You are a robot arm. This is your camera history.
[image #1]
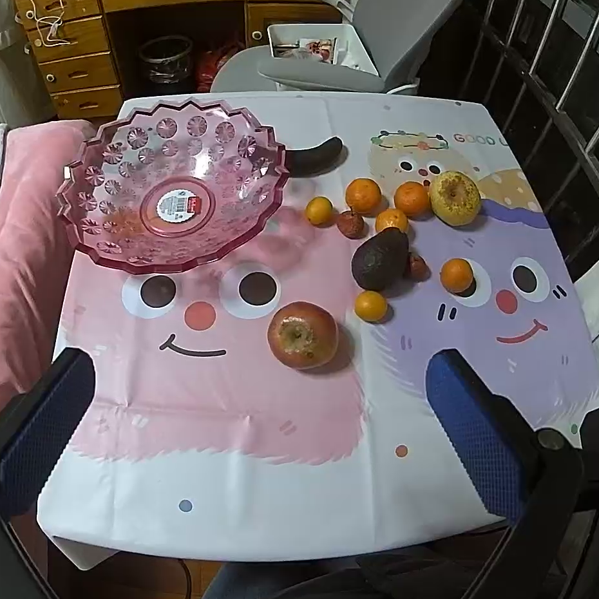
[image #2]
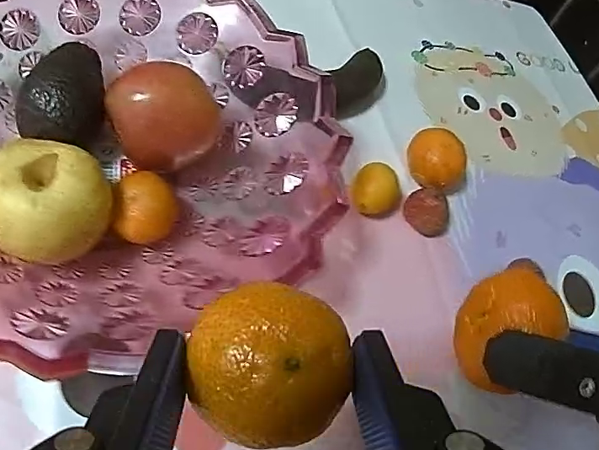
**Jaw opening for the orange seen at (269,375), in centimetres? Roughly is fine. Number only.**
4

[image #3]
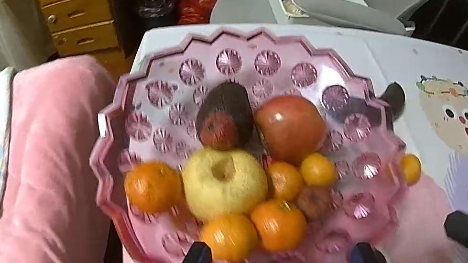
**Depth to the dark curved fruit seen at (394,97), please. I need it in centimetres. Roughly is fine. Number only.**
36

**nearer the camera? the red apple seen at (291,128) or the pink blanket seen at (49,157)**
red apple

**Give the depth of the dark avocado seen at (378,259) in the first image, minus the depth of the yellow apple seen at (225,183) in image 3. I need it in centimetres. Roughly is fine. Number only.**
17

